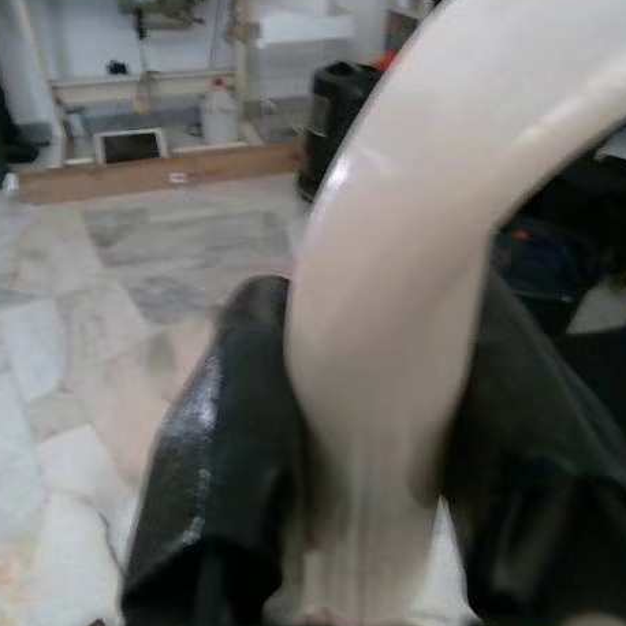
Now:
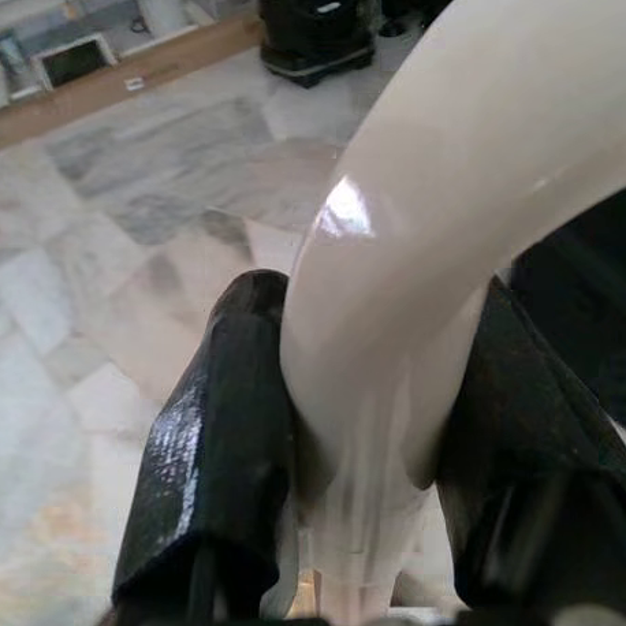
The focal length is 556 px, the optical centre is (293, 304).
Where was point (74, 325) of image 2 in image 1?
[64, 380]
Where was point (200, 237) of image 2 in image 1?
[204, 327]
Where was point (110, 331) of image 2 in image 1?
[97, 394]
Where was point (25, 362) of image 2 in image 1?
[7, 405]
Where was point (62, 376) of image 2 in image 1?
[39, 426]
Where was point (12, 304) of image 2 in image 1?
[11, 346]
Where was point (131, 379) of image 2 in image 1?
[106, 445]
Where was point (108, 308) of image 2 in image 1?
[101, 372]
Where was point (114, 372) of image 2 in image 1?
[90, 435]
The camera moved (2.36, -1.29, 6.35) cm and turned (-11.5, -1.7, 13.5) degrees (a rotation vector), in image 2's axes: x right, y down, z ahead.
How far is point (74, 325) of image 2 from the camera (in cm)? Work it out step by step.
Match in image 1: (64, 380)
Lens distortion: small
Without the rotation = (64, 380) rotated by (11.5, 1.7, -13.5) degrees = (97, 317)
Disparity in x = 97 - 74 = 23 px
Pixels from centre = 97 - 293 = -196 px
Depth = (focal length * move right - pixels from centre * move ahead) / disparity = (556 * 2.36 - (-196) * 6.35) / 23 = (1312.16 - (-1244.6)) / 23 = 2556.76 / 23 = 111.2 cm
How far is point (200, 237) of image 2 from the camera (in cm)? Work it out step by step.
Match in image 1: (204, 327)
Lens distortion: small
Without the rotation = (204, 327) rotated by (11.5, 1.7, -13.5) degrees = (215, 234)
Disparity in x = 215 - 200 = 15 px
Pixels from centre = 215 - 293 = -78 px
Depth = (focal length * move right - pixels from centre * move ahead) / disparity = (556 * 2.36 - (-78) * 6.35) / 15 = (1312.16 - (-495.3)) / 15 = 1807.46 / 15 = 120.5 cm
